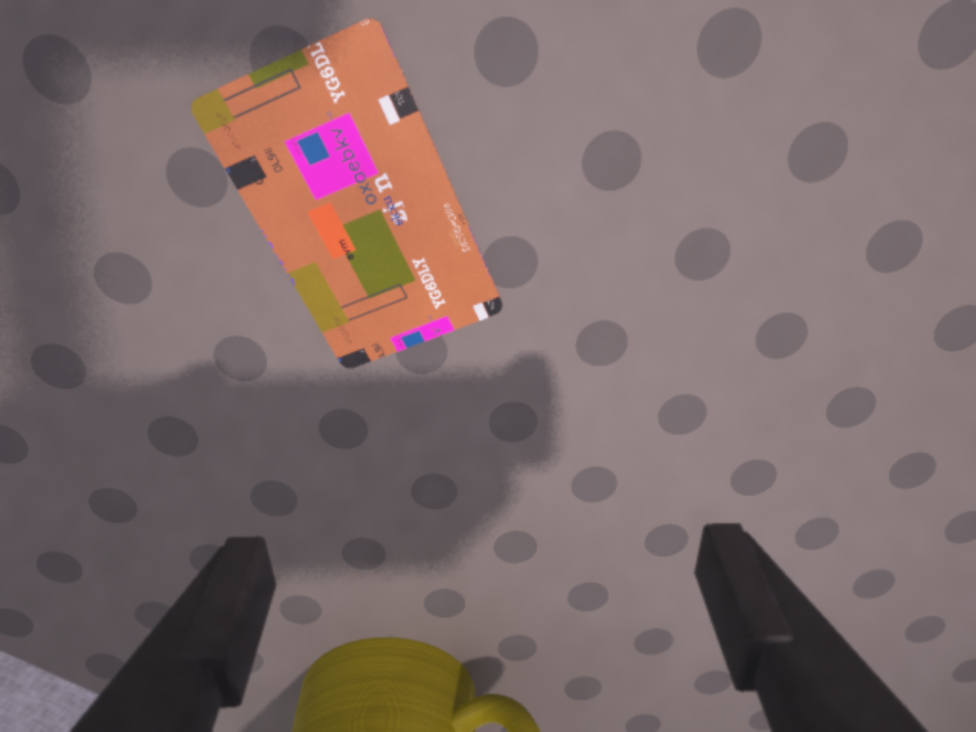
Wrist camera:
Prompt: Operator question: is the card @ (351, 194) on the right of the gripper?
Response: No

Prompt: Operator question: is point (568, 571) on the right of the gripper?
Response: Yes

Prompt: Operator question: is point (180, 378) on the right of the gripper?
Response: No

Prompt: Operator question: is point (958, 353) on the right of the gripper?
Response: Yes

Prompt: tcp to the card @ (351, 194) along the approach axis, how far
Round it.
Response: 10 cm along the approach axis.

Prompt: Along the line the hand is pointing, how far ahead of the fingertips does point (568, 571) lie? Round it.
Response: About 10 cm along the axis.

